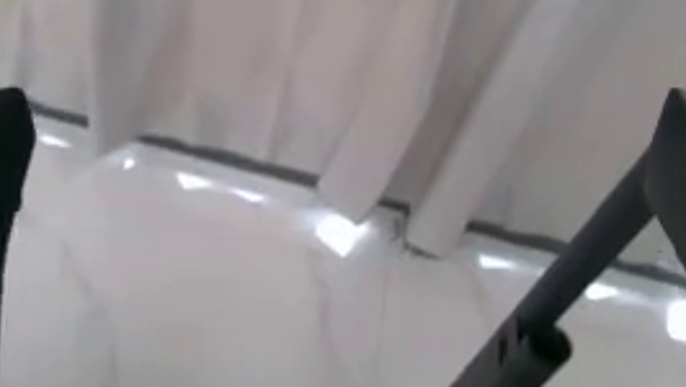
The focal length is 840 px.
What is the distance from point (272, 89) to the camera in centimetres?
128.5

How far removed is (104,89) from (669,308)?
985 mm

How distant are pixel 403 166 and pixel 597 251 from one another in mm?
889

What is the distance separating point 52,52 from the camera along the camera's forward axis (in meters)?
1.264

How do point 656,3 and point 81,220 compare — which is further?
point 81,220

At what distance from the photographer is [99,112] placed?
1267mm

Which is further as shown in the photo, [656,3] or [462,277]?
[462,277]

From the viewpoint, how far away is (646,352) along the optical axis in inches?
54.54

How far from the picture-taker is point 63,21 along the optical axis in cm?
122.4

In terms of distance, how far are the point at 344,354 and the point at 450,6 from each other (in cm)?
52.3

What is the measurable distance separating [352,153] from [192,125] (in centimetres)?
26.5

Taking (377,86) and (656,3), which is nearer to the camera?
(656,3)

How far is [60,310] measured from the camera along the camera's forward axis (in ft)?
3.821

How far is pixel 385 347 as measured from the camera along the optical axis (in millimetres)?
1268

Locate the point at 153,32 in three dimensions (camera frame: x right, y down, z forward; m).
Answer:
(-0.279, -0.237, 1.198)

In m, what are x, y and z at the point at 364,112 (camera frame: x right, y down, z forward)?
(0.030, -0.122, 1.246)

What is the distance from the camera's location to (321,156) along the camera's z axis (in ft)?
4.406

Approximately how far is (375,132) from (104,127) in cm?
42.4

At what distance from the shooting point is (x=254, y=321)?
48.70 inches

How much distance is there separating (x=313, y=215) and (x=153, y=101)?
31.4 centimetres

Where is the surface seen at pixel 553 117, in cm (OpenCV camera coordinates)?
(29.4, -10.9, 120.1)
